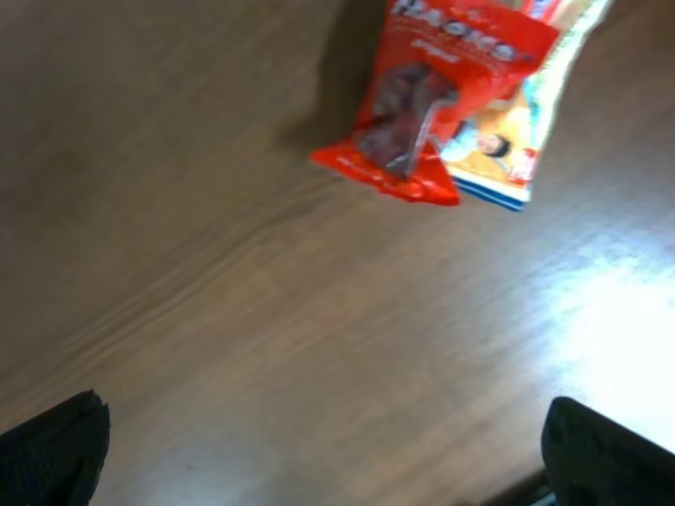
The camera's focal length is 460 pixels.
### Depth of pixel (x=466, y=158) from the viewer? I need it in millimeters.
351 mm

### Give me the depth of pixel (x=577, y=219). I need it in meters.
0.381 m

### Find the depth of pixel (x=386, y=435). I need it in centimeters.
41.4 cm

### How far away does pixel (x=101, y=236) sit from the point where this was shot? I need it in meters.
0.394 m

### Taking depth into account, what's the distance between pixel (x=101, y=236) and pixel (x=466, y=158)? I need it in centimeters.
31.4 cm

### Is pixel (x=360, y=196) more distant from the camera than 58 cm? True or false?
false

